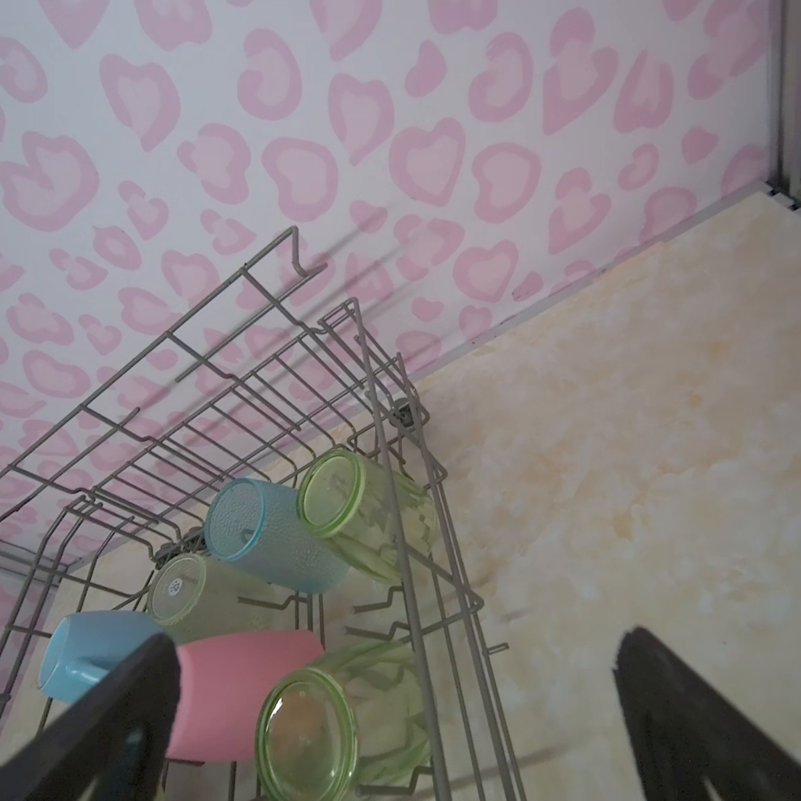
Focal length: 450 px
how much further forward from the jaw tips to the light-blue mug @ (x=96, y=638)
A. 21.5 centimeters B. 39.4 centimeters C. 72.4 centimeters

A

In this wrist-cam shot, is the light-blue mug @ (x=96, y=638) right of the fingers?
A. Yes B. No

B

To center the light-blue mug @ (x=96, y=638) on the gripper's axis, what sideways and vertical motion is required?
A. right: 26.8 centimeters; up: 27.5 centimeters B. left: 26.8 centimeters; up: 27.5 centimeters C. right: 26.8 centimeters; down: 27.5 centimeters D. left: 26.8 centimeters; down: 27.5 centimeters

D

